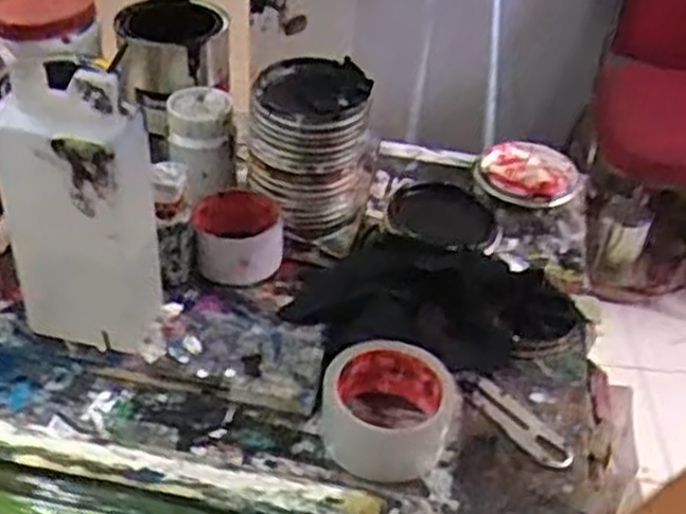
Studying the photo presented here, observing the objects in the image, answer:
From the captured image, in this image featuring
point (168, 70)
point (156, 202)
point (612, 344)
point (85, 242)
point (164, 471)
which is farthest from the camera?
point (612, 344)

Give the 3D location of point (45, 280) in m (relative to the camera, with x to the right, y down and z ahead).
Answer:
(-0.227, 0.018, 0.627)

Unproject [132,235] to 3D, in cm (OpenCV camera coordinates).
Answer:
(-15.4, -1.6, 60.7)

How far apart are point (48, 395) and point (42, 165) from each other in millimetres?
187

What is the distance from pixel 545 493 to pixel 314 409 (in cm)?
17.5

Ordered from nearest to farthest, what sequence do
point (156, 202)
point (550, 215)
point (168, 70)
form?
point (156, 202), point (168, 70), point (550, 215)

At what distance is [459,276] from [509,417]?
0.129 meters

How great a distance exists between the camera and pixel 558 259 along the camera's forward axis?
82.8 cm

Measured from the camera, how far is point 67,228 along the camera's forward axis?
59.0 cm

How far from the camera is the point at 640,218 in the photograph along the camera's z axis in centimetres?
208.0

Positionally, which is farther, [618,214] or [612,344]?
[618,214]

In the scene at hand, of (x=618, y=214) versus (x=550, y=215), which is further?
(x=618, y=214)

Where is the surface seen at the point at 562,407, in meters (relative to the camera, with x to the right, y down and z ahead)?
(0.170, 0.117, 0.669)

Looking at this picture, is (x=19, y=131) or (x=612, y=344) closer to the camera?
(x=19, y=131)

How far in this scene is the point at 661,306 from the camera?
2.062 m

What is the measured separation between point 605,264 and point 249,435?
159.4 centimetres

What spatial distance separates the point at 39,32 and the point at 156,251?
0.279 m

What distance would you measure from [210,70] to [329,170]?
0.165 m

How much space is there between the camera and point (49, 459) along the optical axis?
1.743 feet

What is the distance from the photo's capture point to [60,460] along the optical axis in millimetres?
531

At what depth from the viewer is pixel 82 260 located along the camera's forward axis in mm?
608

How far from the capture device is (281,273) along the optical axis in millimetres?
730

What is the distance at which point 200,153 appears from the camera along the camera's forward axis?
775mm
